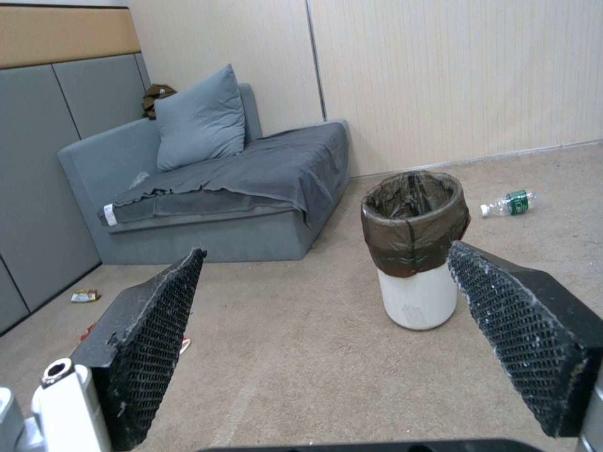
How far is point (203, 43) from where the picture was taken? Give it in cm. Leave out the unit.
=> 198
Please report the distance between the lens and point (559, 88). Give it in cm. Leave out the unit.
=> 140
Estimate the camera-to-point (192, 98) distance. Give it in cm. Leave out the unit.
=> 186
